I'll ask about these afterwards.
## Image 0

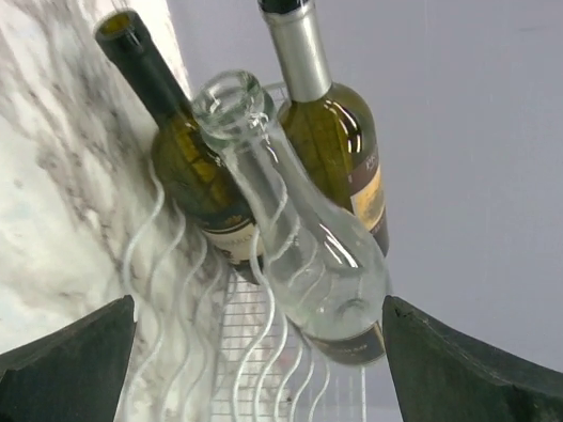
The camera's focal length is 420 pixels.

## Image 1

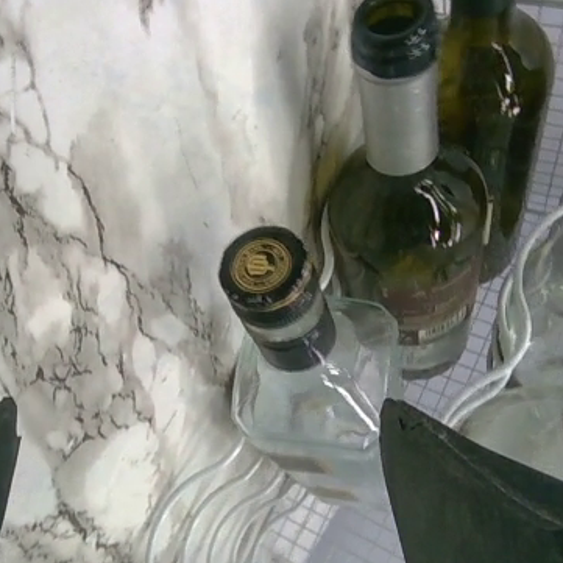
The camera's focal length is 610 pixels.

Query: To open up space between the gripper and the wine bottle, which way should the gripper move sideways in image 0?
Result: right
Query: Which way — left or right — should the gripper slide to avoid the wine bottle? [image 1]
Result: left
